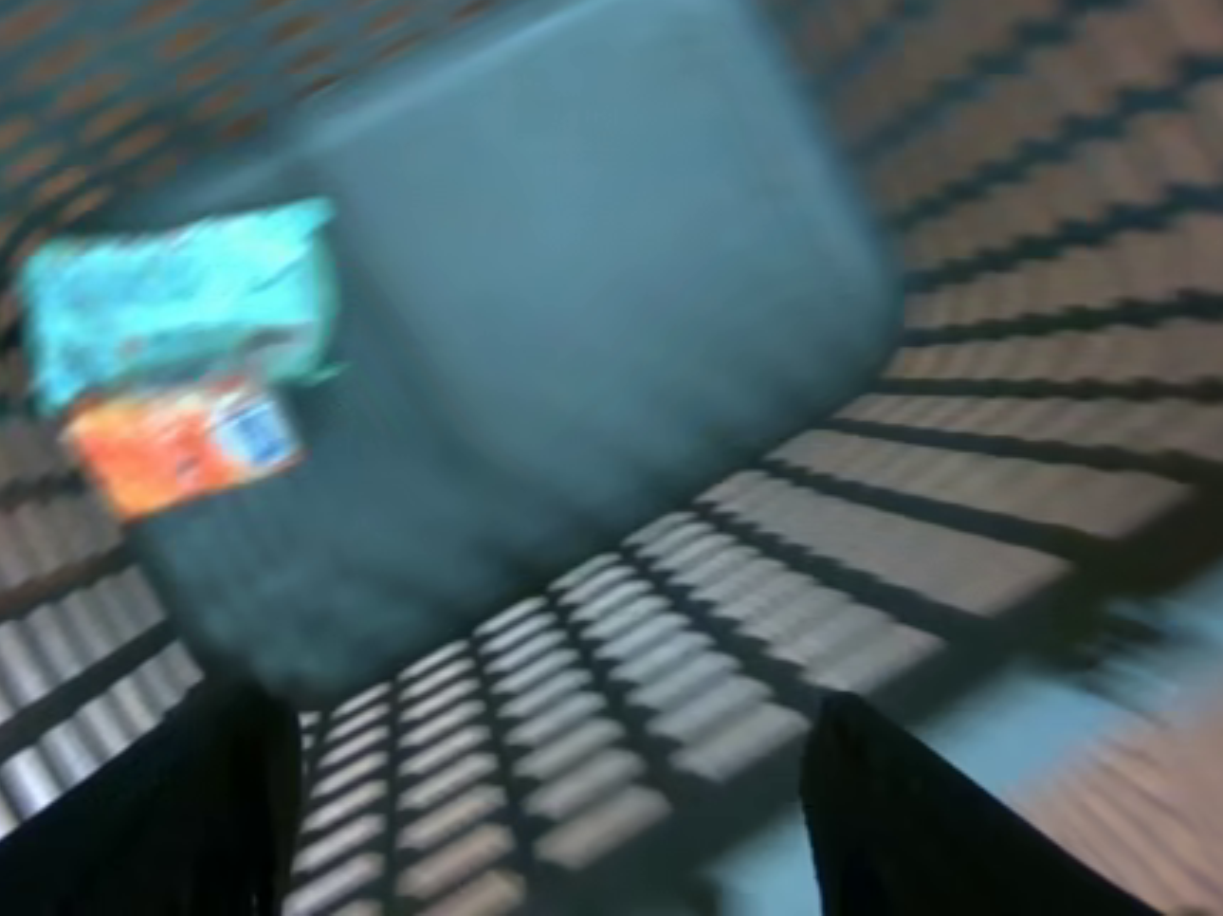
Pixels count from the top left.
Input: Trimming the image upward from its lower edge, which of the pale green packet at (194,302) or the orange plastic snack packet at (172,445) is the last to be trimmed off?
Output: The pale green packet
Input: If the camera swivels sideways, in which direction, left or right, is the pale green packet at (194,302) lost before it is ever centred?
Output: Right
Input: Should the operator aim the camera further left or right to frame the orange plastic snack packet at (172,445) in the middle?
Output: Left
